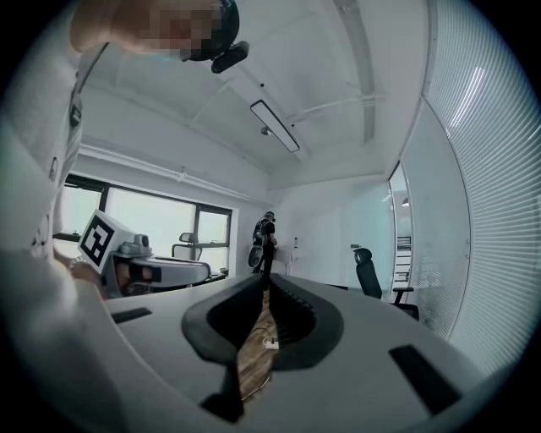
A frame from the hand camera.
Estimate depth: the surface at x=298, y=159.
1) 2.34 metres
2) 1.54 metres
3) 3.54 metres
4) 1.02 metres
3
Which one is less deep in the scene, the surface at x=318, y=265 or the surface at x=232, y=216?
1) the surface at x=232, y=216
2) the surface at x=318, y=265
2
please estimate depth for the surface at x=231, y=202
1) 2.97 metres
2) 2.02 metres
1
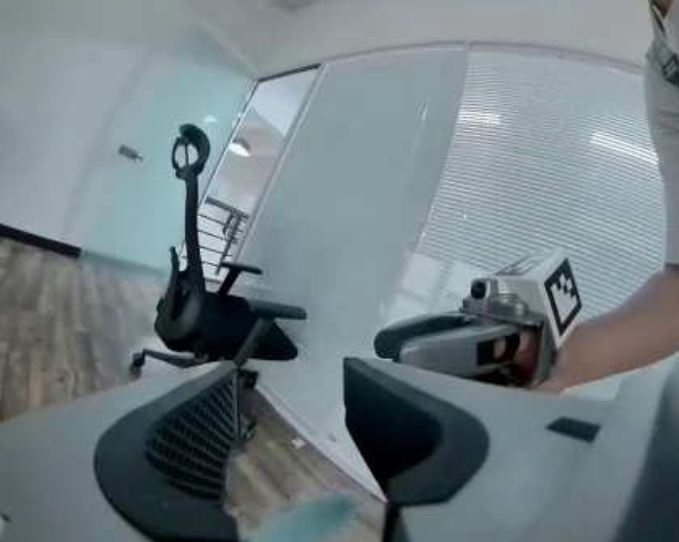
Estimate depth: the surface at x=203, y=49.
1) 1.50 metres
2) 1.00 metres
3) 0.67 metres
1
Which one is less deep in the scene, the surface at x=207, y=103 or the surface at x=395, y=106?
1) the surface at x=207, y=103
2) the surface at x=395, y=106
2
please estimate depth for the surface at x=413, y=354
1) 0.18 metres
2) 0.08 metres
1
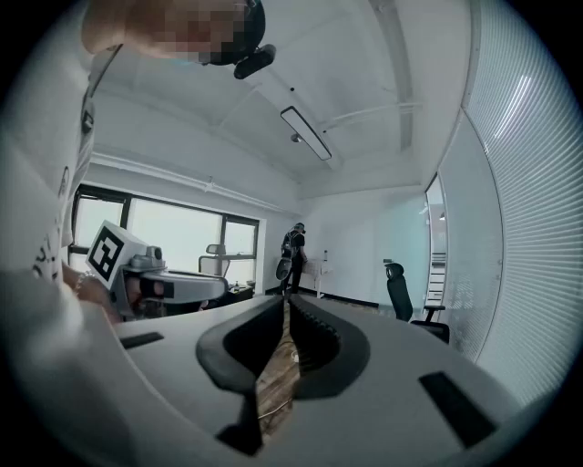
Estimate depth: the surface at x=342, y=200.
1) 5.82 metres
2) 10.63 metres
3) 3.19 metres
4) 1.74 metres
3
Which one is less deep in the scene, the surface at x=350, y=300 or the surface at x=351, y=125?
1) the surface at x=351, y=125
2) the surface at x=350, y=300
1
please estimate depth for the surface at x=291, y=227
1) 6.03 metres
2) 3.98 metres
2
